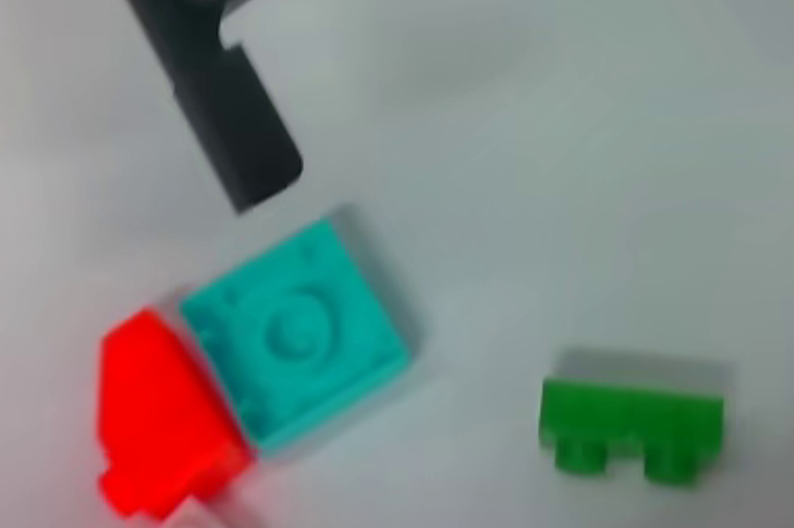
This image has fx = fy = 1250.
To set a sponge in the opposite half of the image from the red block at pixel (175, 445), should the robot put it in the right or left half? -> Right
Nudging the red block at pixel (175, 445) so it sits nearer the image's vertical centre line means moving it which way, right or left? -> Right
